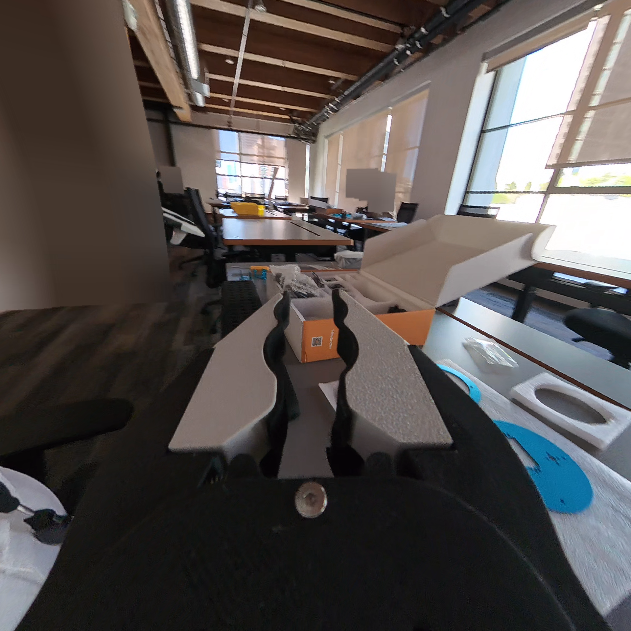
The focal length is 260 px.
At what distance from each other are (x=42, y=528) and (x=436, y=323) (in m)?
0.738

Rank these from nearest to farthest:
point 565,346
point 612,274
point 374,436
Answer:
point 374,436
point 565,346
point 612,274

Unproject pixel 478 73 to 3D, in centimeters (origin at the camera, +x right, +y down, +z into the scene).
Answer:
(212.5, -316.9, 346.1)

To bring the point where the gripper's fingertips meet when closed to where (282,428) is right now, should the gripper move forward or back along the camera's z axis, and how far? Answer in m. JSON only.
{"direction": "forward", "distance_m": 0.179}

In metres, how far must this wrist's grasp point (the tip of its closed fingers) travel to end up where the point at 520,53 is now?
4.865

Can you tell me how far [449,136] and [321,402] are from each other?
4.941 m

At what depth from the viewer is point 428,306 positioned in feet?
1.861

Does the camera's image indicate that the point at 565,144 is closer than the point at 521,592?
No

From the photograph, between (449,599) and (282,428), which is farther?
(282,428)

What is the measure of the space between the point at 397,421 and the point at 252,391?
4.1 cm

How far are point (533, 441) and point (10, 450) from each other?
0.717m

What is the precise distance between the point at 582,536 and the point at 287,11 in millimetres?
5369

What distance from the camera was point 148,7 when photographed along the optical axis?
290.6 cm

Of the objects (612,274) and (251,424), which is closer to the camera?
(251,424)

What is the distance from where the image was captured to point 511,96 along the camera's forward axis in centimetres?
341.7

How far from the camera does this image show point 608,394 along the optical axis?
46.2 cm

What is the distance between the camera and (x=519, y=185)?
3.438 m

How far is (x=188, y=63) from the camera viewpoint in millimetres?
3962

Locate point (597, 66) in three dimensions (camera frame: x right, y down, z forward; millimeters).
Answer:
(2788, -2457, 2616)

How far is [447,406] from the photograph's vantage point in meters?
0.073

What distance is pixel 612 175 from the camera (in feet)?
8.573

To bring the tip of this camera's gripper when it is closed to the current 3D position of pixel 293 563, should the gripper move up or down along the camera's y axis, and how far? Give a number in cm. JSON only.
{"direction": "down", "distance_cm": 5.3}

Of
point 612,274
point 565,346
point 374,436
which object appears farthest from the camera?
point 612,274

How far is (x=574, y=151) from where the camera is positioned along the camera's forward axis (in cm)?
285.4

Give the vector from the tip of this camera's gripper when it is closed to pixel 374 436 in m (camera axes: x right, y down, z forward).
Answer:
(0.016, 0.044, -0.087)

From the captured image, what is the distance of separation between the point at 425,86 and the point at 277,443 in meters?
5.822

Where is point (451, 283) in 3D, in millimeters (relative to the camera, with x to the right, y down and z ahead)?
(275, -66, 537)
